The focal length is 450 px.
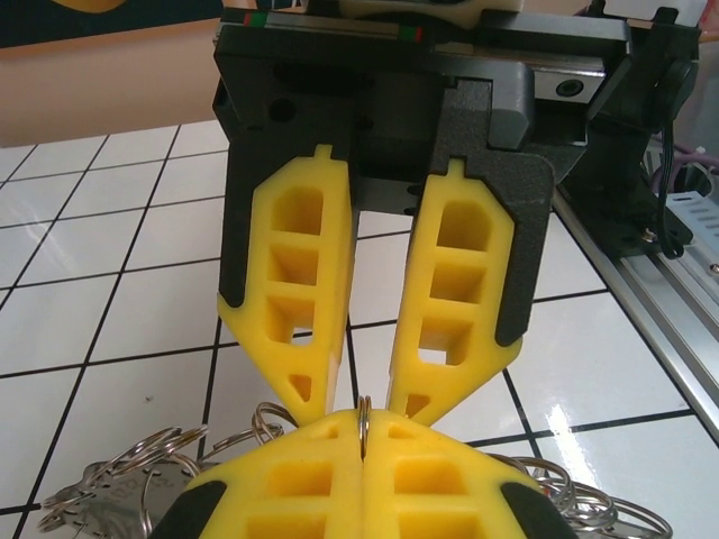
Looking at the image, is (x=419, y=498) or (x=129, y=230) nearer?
(x=419, y=498)

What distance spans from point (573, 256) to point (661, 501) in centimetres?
18.8

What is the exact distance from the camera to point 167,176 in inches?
20.31

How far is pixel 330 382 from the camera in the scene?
100 millimetres

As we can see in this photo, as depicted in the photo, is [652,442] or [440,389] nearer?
[440,389]

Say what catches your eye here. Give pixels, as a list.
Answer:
- thin keyring [362,412]

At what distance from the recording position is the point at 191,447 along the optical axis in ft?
0.911

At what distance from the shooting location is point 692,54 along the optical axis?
0.304 m

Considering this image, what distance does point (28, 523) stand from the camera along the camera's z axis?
25.4cm

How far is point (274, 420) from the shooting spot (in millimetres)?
285

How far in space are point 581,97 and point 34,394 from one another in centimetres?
37.9

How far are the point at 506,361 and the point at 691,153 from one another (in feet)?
1.518

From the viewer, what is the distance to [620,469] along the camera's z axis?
0.244m

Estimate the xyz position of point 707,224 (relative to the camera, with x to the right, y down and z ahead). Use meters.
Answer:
(0.298, -0.041, 0.374)

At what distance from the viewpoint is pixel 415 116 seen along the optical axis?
108mm

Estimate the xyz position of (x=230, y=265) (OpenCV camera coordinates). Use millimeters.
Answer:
(-27, -1, 97)

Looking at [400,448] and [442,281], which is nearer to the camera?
[400,448]

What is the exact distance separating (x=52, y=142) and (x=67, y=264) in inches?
11.76
